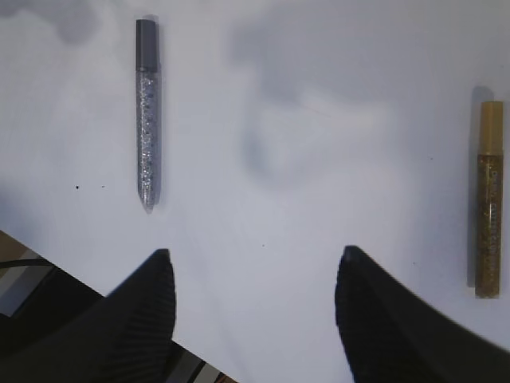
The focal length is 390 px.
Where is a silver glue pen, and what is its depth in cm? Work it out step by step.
Location: (146, 111)
Edge pixels: (149, 19), (149, 211)
Size in pixels = 211 - 19 = 192 px
Physical size ≈ 12.9 cm
Distance from the camera = focal length * physical size / size in pixels = 390 * 12.9 / 192 = 26.2 cm
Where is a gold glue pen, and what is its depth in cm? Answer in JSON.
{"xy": [486, 199], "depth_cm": 24.5}
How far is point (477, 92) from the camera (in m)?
0.24
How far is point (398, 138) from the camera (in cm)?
25.6
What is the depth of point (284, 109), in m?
0.26
